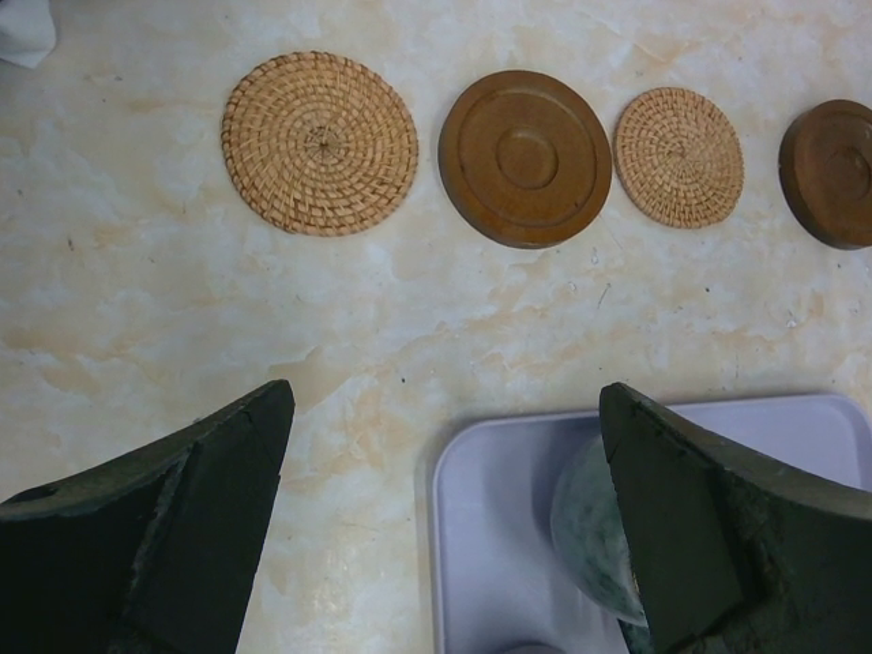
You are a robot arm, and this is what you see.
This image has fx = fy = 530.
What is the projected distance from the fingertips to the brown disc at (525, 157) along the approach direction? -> 20.4 centimetres
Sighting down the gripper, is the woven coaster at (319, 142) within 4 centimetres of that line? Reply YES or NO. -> NO
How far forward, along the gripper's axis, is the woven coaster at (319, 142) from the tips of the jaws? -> 18.5 centimetres
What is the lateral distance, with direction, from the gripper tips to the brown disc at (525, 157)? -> right: 4.7 centimetres
